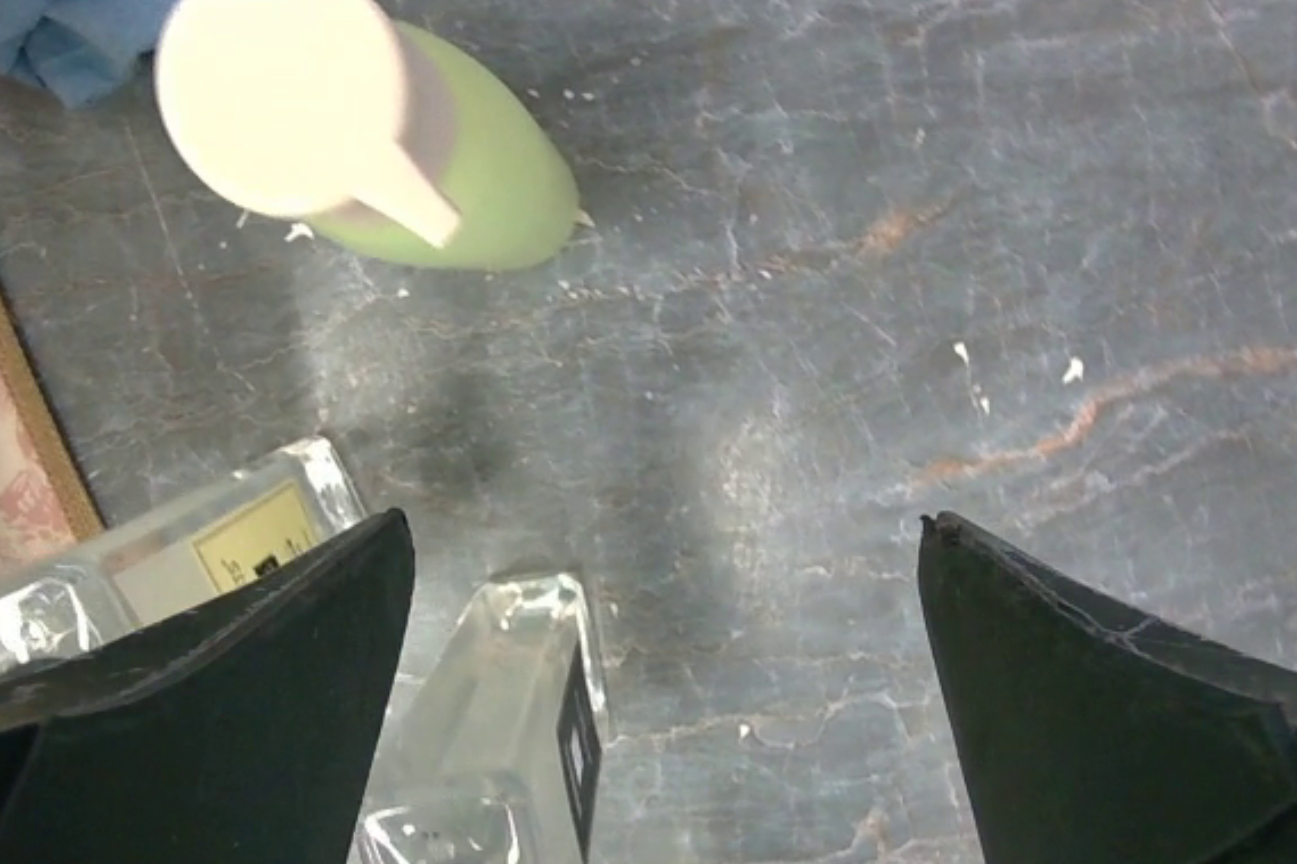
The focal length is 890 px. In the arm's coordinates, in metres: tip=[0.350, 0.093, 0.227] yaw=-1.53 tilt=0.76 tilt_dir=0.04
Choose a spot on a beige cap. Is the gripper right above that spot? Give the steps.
Beige cap: at (286, 87)
Where the gripper would land: (662, 415)
Error right in the image ≈ -0.072 m
Error up in the image ≈ 0.081 m
Image right, in the arm's axes = (cos(yaw), sin(yaw)) = (cos(-1.53), sin(-1.53)) = (0.041, -0.999)
Image up, in the arm's axes = (-sin(yaw), cos(yaw)) = (0.999, 0.041)
Move = error right × image right + error up × image up = -0.072 × (0.041, -0.999) + 0.081 × (0.999, 0.041) = (0.078, 0.075) m
Goal = tip + move = (0.350, 0.093) + (0.078, 0.075) = (0.428, 0.168) m
Length of the move = √(0.078² + 0.075²) = 0.108 m
Lined up (within 0.02 m)? 0.108 ≥ 0.02, so no
